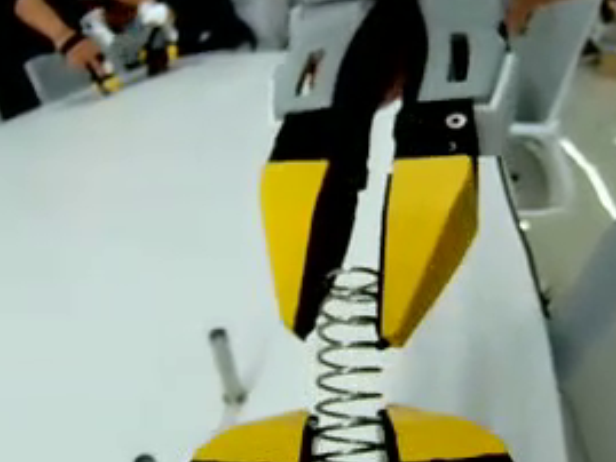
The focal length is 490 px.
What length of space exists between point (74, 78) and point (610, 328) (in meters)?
1.53

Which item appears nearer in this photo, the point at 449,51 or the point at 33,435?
the point at 449,51

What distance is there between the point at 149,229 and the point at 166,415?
27.1cm

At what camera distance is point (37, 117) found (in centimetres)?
109.7

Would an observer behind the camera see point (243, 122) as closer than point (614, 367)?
No

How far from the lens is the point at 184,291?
16.45 inches

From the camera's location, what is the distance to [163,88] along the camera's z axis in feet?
4.09

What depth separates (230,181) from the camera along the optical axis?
2.045ft

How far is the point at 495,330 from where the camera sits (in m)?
0.34

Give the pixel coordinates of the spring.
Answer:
(349, 371)

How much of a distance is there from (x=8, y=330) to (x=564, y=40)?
1202 mm

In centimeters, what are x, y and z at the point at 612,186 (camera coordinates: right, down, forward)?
(142.1, -18.2, 194.7)

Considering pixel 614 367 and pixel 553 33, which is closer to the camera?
pixel 614 367

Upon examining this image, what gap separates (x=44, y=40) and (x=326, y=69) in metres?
1.45

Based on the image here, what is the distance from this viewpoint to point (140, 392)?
0.31m

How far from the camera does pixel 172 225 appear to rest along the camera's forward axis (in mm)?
530

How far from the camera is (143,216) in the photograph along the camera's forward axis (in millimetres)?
554

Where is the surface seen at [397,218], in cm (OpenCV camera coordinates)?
(2.2, -0.3, 11.6)
